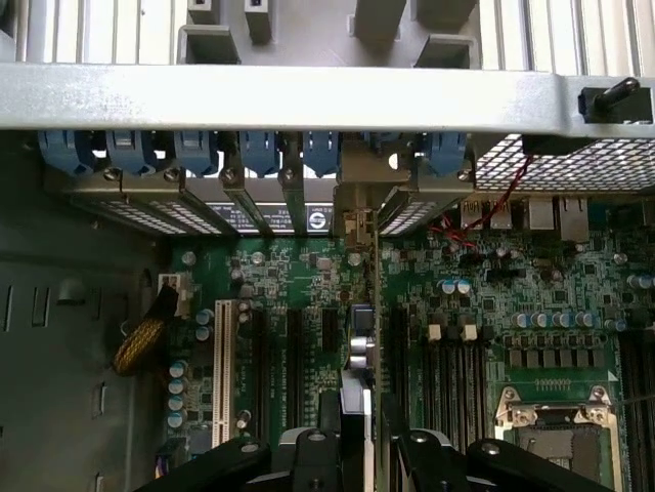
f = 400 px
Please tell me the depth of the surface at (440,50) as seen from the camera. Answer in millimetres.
243 mm
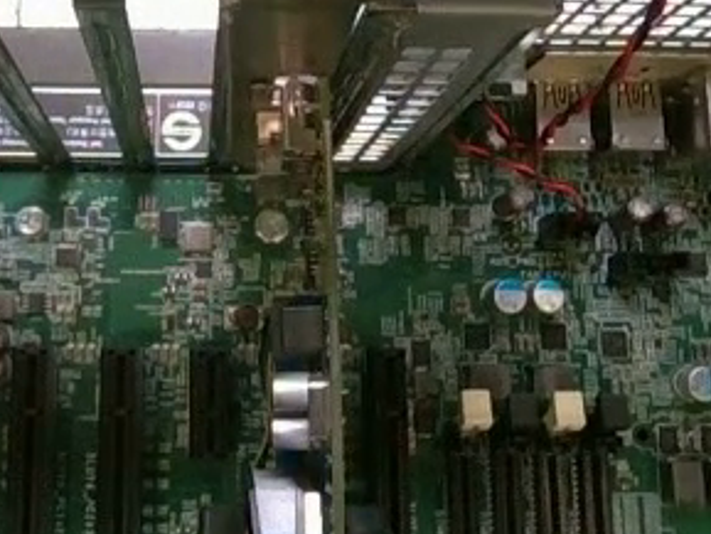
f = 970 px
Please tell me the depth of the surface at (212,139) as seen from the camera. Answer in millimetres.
214 mm
